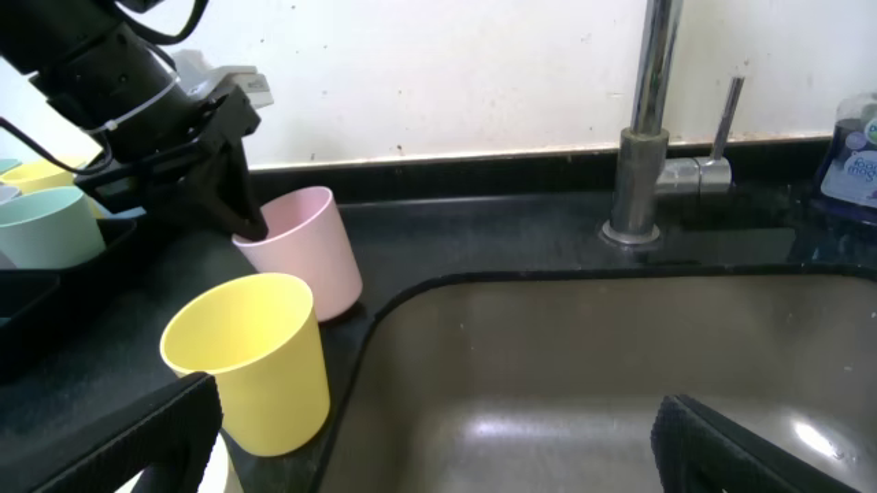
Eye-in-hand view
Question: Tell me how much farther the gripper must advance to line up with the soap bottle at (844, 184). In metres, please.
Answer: 0.297 metres

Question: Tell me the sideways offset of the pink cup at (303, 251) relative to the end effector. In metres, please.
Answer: left: 0.099 metres

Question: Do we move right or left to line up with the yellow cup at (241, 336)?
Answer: left

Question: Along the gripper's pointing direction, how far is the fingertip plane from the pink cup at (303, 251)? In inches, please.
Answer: 6.6 inches

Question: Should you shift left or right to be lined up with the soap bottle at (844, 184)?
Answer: right

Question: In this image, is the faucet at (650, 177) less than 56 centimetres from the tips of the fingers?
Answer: yes

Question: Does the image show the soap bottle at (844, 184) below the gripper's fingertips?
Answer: no

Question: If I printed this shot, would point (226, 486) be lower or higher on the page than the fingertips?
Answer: lower

